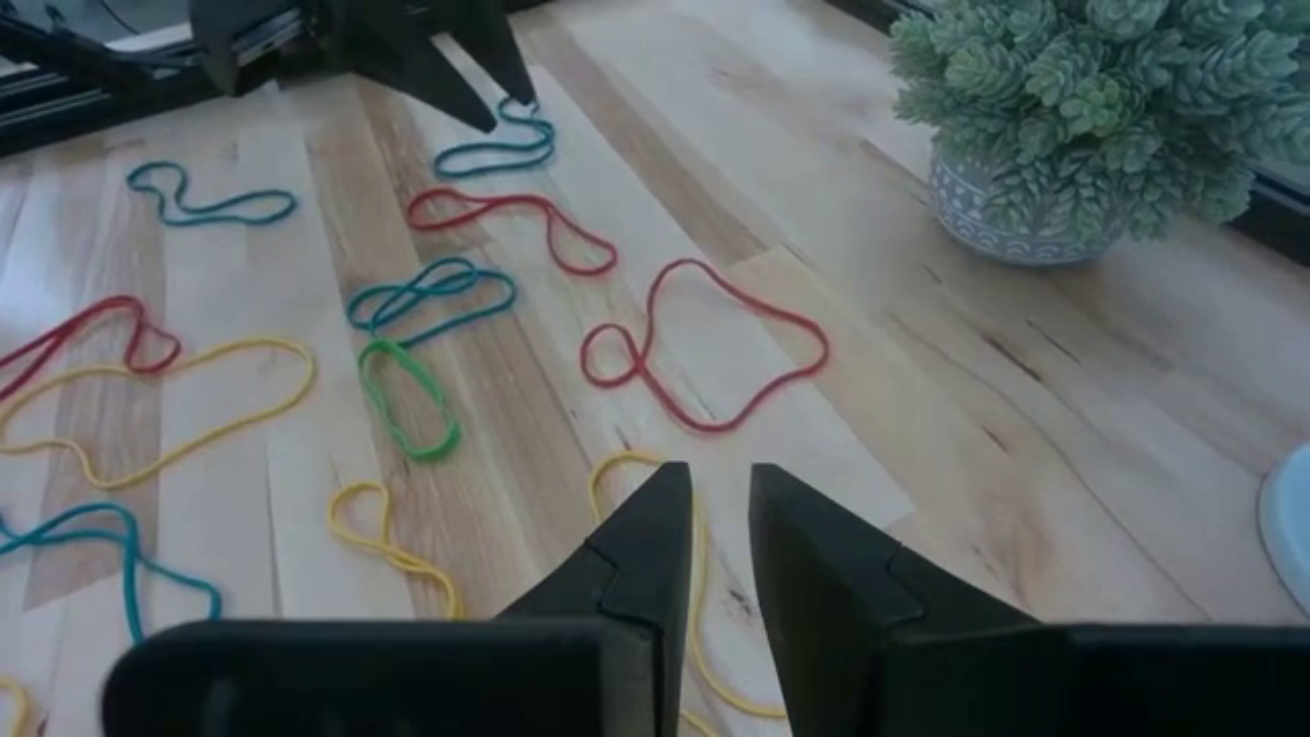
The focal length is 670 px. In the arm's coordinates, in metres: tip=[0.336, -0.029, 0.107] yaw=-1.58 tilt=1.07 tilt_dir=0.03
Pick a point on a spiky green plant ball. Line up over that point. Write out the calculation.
Spiky green plant ball: at (1126, 99)
Where the gripper would land: (721, 696)
Gap right in the picture ≈ 0.143 m
Gap up in the picture ≈ 0.152 m
Picture right, in the arm's axes = (cos(yaw), sin(yaw)) = (cos(-1.58), sin(-1.58)) = (-0.009, -1.000)
Picture up, in the arm's axes = (-sin(yaw), cos(yaw)) = (1.000, -0.009)
Move = gap right * picture right + gap up * picture up = 0.143 * (-0.009, -1.000) + 0.152 * (1.000, -0.009) = (0.151, -0.144) m
New position = tip + move = (0.336, -0.029) + (0.151, -0.144) = (0.487, -0.173) m
Distance to move = sqrt(0.151^2 + (-0.144)^2) = 0.209 m
Lined up to begin with (within 0.02 m)? 0.209 >= 0.02, so no
